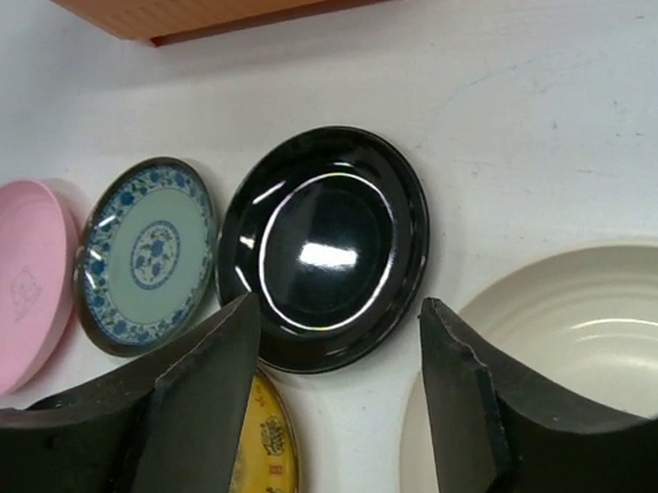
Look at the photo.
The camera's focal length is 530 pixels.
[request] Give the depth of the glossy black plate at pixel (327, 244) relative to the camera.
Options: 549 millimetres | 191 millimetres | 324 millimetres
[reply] 324 millimetres
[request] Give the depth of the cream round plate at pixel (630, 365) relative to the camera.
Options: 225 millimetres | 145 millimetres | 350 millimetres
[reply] 225 millimetres
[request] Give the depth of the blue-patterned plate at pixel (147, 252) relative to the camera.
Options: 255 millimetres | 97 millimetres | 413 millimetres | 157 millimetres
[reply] 413 millimetres
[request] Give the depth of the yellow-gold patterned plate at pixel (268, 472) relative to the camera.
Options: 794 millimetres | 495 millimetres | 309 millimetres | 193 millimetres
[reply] 309 millimetres
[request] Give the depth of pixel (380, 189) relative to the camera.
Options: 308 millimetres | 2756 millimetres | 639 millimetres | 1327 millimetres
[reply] 308 millimetres
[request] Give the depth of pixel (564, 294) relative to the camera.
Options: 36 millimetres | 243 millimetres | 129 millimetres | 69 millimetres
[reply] 243 millimetres
